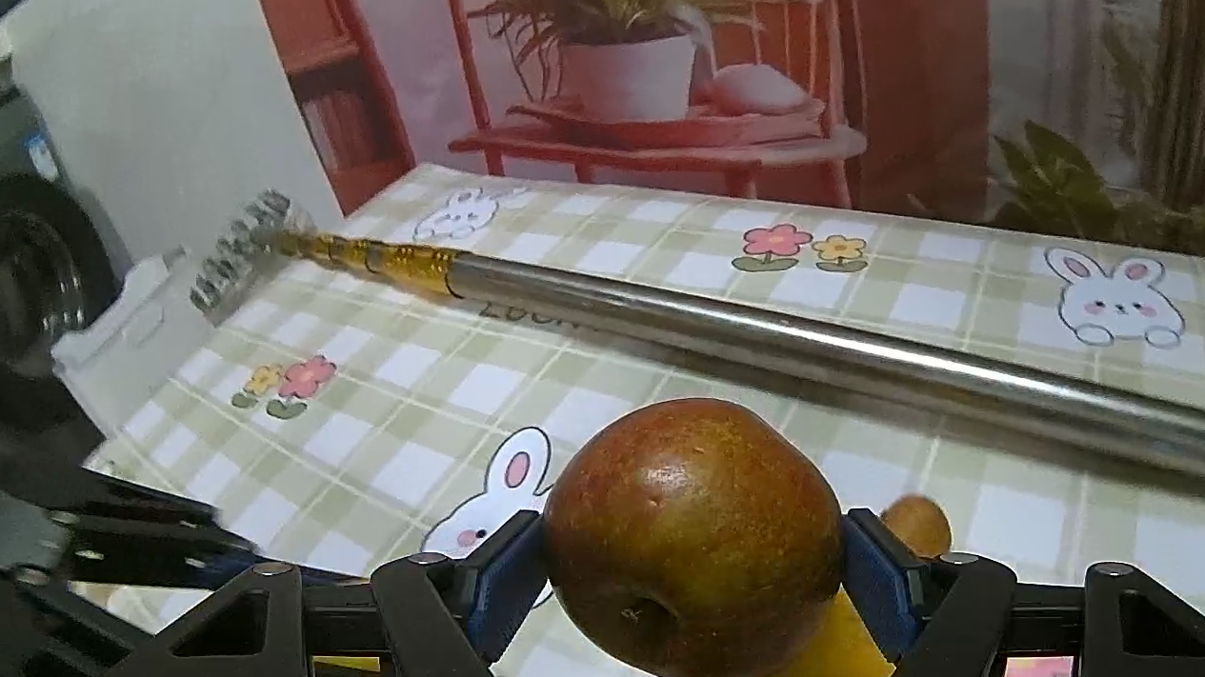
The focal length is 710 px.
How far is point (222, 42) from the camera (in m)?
1.05
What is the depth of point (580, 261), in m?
0.45
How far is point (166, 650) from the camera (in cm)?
5.8
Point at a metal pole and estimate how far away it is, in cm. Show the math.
Pixel: (916, 362)
Edge pixels: (881, 398), (896, 337)
Size in the image = sqrt((896 - 881)**2 + (398 - 337)**2) = 63 px
Real size ~ 2.7 cm
Depth = focal length * real size / size in the image = 710 * 2.7 / 63 = 30.4 cm
